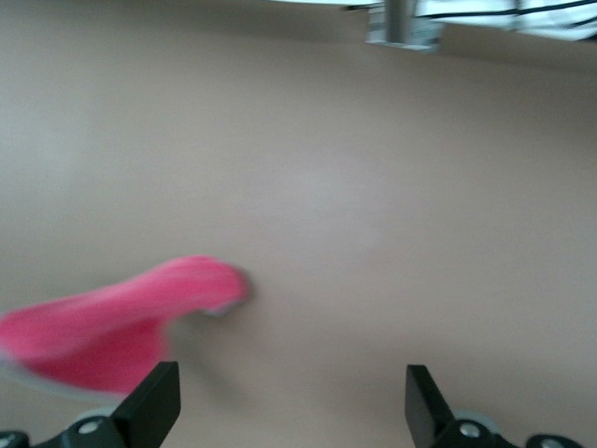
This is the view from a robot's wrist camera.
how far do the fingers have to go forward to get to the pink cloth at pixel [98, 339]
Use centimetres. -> 23.6 cm
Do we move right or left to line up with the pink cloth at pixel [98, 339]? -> left
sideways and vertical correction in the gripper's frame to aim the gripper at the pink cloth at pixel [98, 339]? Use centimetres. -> left by 22.4 cm, down by 8.2 cm
